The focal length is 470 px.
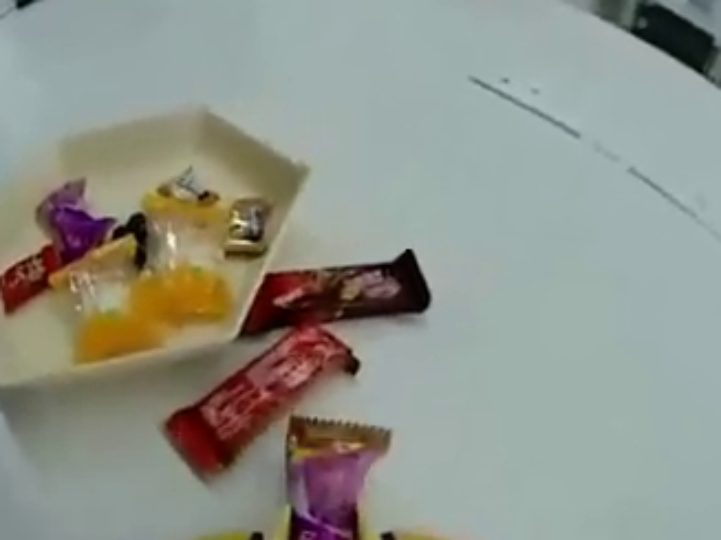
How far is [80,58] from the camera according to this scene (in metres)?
0.462

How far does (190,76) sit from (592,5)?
2.197m

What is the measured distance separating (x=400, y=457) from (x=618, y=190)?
0.292m

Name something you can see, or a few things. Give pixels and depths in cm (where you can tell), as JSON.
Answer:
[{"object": "red bar", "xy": [259, 395], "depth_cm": 19.0}, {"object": "purple-wrapped candy", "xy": [331, 530]}, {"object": "dark brown bar", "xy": [336, 289], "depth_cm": 23.0}]

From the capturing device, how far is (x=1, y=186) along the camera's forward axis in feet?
0.969

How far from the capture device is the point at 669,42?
2.262 meters

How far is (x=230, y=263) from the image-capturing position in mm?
243

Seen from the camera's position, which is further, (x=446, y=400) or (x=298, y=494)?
(x=446, y=400)

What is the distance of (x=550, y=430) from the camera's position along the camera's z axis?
202 mm

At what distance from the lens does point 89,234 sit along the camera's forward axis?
0.231 m

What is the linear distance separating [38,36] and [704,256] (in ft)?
2.986

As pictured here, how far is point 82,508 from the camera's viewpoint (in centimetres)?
15.7

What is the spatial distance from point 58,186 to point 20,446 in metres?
0.187

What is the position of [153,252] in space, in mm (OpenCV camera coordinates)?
(-107, -11, 223)

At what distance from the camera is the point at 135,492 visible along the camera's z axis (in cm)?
16.6

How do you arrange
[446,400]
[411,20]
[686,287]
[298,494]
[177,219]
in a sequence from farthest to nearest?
1. [411,20]
2. [686,287]
3. [177,219]
4. [446,400]
5. [298,494]

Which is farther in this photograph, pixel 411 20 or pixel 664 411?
pixel 411 20

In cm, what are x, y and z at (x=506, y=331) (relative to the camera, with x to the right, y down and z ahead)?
(7.8, 3.1, 23.9)
